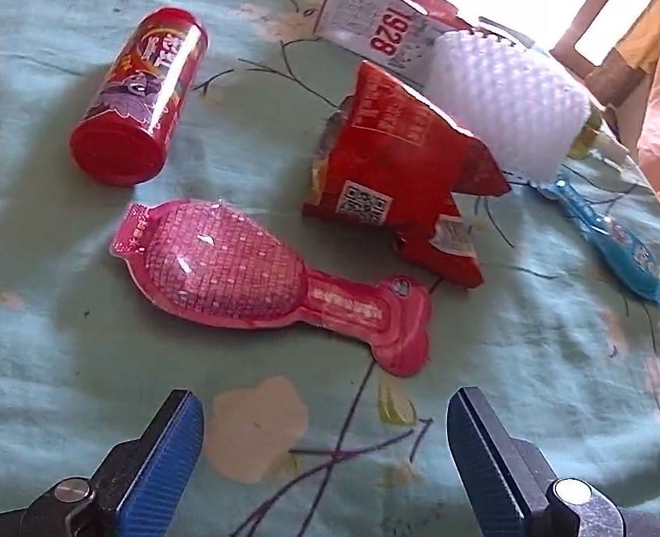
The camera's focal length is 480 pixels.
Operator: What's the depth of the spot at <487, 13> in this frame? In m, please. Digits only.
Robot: 0.318
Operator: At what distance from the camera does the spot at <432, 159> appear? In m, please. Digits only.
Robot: 0.154
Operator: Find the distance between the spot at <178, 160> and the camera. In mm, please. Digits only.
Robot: 171
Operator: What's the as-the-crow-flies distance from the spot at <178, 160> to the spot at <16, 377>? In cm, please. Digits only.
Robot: 9.8
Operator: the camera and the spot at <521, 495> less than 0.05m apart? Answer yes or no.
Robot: no
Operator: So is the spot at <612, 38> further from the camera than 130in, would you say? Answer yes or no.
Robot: no
